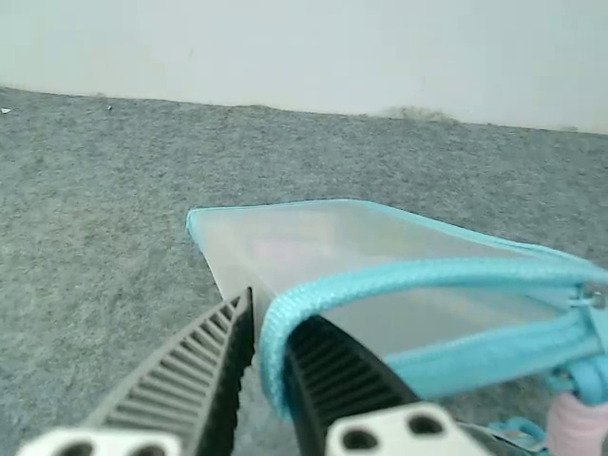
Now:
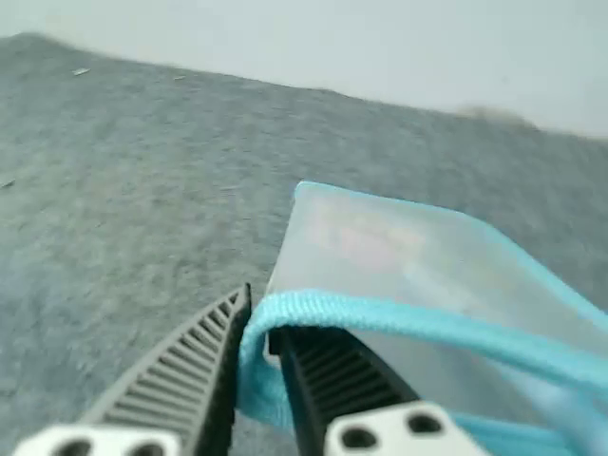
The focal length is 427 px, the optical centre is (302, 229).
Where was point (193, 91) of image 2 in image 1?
[123, 120]
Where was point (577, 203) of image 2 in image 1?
[500, 190]
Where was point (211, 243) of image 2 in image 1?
[146, 273]
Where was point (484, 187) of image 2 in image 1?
[412, 185]
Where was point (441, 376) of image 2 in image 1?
hidden
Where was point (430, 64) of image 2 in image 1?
[352, 71]
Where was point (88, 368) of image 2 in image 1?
[24, 421]
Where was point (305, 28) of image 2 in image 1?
[227, 48]
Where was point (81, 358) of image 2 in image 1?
[16, 412]
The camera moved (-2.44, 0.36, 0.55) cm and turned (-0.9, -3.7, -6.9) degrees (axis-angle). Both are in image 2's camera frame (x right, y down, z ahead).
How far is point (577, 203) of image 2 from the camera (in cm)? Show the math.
In image 1: (500, 190)
Lens distortion: small
Corrected for the turn = (500, 190) rotated by (0.9, 3.7, 6.9) degrees = (539, 208)
Shift in x = 539 − 577 = -38 px
Pixels from centre = 539 − 302 = 237 px
Depth = (focal length × move right − pixels from centre × move ahead) / shift = (427 × (-2.44) − 237 × 0.55) / (-38) = (-1041.88 − 130.35) / (-38) = -1172.23 / (-38) = 30.8 cm
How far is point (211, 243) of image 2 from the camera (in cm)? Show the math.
In image 1: (146, 273)
Lens distortion: small
Corrected for the turn = (146, 273) rotated by (0.9, 3.7, 6.9) degrees = (173, 248)
Shift in x = 173 − 211 = -38 px
Pixels from centre = 173 − 302 = -129 px
Depth = (focal length × move right − pixels from centre × move ahead) / shift = (427 × (-2.44) − (-129) × 0.55) / (-38) = (-1041.88 − (-70.95)) / (-38) = -970.93 / (-38) = 25.6 cm
